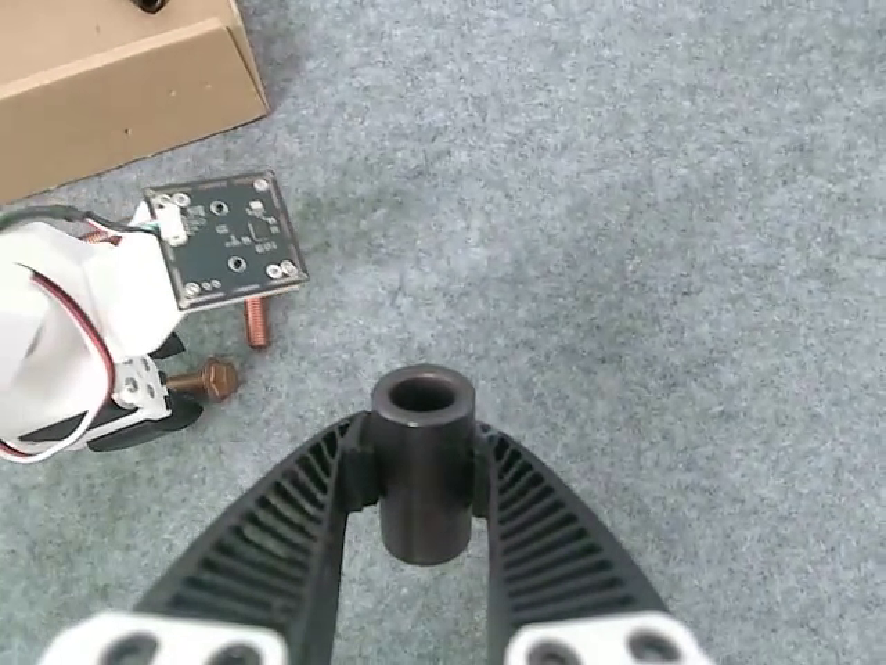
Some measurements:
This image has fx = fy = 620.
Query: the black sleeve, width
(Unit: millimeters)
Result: about 19 millimeters
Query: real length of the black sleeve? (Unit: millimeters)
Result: about 43 millimeters
